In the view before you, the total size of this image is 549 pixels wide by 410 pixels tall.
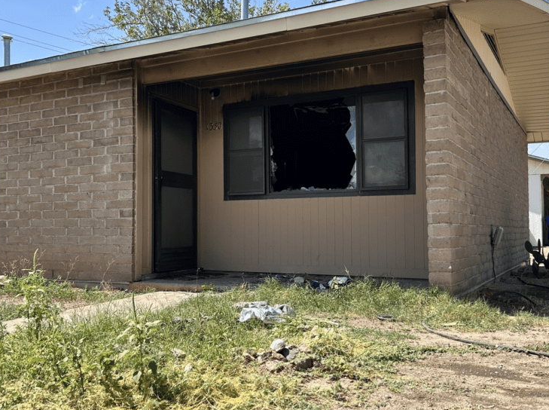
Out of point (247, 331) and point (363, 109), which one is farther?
point (363, 109)

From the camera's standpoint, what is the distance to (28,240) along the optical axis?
25.5ft

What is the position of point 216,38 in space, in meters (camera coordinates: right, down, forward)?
(-0.66, -1.89, 6.23)

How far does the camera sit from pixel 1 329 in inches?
150

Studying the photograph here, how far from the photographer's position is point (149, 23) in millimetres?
23178

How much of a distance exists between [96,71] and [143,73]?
670mm

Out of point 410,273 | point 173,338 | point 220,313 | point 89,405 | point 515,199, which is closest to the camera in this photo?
point 89,405

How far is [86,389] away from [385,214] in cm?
486

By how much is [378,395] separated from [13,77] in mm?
6856

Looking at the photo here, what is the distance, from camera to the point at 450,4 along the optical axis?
17.7 ft

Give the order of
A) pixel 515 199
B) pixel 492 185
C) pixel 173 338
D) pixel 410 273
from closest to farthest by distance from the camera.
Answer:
pixel 173 338, pixel 410 273, pixel 492 185, pixel 515 199

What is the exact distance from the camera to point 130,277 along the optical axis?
274 inches

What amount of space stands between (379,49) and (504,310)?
9.88 feet

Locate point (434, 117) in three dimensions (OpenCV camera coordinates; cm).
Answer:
(159, -87, 550)

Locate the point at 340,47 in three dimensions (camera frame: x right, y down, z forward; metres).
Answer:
(0.73, -1.76, 6.17)

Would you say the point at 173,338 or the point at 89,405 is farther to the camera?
the point at 173,338

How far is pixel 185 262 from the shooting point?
796 centimetres

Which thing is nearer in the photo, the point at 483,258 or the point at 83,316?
the point at 83,316

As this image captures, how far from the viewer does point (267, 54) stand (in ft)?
21.8

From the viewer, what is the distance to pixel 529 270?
9908 millimetres

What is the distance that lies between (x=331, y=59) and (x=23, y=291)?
4825mm

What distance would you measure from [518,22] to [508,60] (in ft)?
7.69

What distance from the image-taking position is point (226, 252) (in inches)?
319
